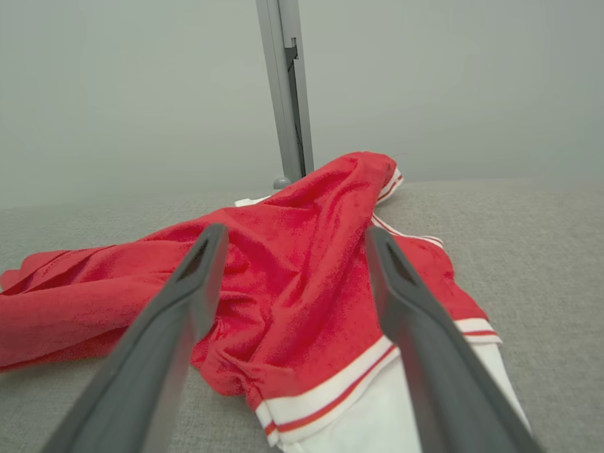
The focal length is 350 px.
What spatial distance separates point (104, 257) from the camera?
247 millimetres

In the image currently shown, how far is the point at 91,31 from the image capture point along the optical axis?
600 mm

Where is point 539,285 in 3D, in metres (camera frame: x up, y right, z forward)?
(-0.041, 0.164, 0.240)

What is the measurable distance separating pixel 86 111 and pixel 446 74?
2.236ft

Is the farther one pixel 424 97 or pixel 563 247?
pixel 424 97

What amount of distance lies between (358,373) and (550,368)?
0.348 ft

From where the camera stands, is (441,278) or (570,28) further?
(570,28)

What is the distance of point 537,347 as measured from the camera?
202mm

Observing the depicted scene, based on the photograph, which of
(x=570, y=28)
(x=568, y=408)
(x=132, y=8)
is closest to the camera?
(x=568, y=408)

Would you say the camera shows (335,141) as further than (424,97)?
Yes

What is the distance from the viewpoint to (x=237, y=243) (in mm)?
269

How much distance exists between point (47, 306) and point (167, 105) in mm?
552

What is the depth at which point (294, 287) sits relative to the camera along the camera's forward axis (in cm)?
23.4

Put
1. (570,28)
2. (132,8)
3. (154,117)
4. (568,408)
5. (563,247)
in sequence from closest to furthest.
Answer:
(568,408) < (563,247) < (570,28) < (132,8) < (154,117)

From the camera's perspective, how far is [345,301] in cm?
23.4

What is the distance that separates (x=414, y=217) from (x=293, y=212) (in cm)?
11.6

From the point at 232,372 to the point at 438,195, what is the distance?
281 mm

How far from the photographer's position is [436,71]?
567 mm

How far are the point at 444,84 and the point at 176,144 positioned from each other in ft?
1.682

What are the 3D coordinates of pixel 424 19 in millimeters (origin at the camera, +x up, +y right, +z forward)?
(321, 189, 528)

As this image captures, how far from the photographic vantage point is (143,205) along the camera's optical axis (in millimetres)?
435

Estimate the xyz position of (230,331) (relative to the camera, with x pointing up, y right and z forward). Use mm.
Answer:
(-63, -43, 211)

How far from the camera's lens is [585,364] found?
190 millimetres
